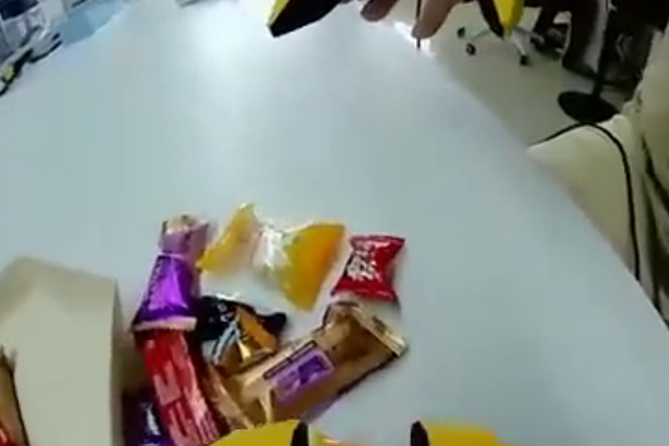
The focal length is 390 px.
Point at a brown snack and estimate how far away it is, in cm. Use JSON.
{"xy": [314, 370], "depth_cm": 15.9}
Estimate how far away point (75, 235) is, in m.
0.254
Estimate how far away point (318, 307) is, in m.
0.196
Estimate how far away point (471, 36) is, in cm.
222.1
